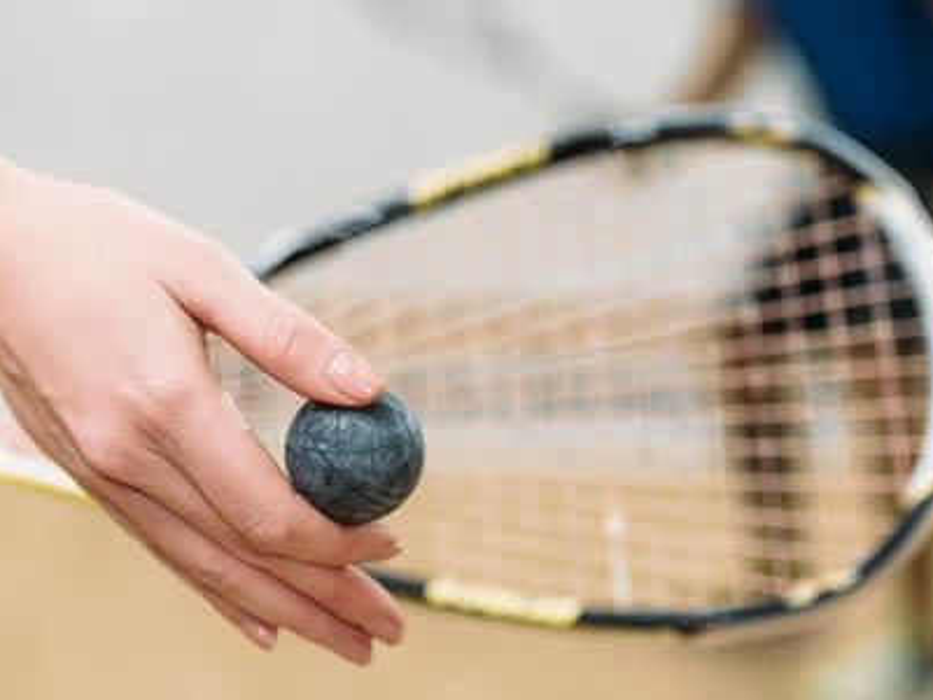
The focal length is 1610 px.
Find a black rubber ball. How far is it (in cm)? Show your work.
Position in the image: (355, 458)
Endpoints: (285, 463), (421, 453)
Size in pixels = √((421 − 285)² + (463 − 453)²) = 136 px
True size ≈ 4.0 cm
Depth = focal length × true size / size in pixels = 1610 × 4.0 / 136 = 47.4 cm
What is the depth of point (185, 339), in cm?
44.7
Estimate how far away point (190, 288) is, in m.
0.452
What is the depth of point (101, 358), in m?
0.446
